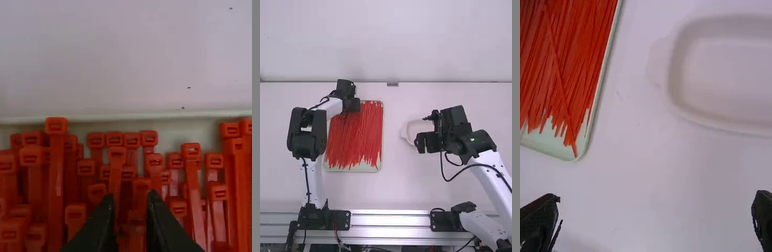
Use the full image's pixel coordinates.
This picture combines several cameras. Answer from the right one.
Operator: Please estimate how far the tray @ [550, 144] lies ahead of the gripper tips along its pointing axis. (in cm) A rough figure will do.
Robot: 24 cm forward.
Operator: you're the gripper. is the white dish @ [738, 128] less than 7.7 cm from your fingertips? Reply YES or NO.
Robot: NO
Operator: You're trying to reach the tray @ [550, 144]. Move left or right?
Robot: Hmm, left.
